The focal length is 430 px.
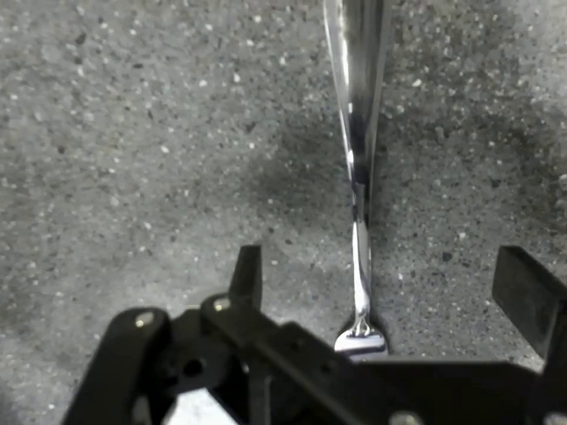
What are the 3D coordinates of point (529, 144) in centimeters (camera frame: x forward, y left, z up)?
(15.6, -9.0, 2.5)

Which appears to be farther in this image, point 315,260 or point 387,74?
point 315,260

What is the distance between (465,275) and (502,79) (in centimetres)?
8.0

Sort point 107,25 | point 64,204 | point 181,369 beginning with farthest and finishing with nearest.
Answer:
1. point 64,204
2. point 107,25
3. point 181,369

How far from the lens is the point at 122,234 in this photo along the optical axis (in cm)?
17.4

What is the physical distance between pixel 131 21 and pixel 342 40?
0.068 meters

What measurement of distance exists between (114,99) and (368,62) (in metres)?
0.088

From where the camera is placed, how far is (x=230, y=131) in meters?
0.156

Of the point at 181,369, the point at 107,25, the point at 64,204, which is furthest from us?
the point at 64,204

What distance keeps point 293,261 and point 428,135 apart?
0.072 metres

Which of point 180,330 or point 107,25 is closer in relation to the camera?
point 180,330

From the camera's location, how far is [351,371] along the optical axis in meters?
0.083

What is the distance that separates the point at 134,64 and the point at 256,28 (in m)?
0.043

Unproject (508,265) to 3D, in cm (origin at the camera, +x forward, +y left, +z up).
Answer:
(14.9, -7.8, -1.8)

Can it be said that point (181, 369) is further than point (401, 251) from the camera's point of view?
No

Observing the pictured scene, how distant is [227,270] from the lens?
0.595 ft

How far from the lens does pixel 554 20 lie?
0.454 ft

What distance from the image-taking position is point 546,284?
12.7 cm

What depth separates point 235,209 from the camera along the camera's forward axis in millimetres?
169

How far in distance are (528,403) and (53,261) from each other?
6.83 inches

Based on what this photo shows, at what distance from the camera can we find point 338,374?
83mm

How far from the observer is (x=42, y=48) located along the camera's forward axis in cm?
14.5

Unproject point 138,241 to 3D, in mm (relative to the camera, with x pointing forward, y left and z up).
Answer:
(176, 58, -12)
